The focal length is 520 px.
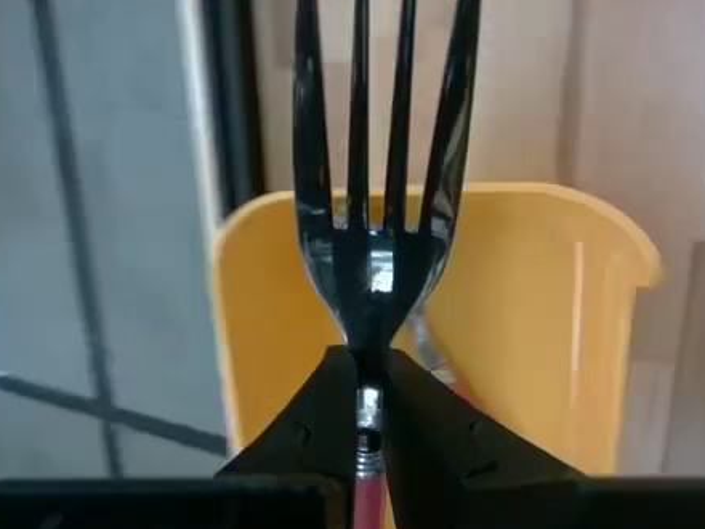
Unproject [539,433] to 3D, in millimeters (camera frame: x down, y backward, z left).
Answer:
(78, -242, -86)

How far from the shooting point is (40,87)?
1362 millimetres

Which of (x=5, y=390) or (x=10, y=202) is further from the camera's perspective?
(x=5, y=390)

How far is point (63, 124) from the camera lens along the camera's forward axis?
1368mm

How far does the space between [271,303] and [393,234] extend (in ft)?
0.432

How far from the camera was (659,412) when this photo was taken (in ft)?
0.737

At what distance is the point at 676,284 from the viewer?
0.210 meters

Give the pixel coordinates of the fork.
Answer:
[367,226]

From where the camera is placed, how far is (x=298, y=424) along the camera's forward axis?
0.230ft

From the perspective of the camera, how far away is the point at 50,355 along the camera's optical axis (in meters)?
1.639

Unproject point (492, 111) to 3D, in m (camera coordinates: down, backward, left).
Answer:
(-0.062, -0.216, -0.057)

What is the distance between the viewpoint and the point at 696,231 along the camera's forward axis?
0.203 m

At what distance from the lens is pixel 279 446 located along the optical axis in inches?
2.50

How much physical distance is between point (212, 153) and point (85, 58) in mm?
1291

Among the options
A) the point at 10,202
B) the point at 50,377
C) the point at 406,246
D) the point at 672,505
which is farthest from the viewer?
the point at 50,377

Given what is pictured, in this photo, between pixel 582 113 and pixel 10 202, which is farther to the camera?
pixel 10 202

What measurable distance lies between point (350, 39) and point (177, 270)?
4.048ft

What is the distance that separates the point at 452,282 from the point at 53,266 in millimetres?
1606
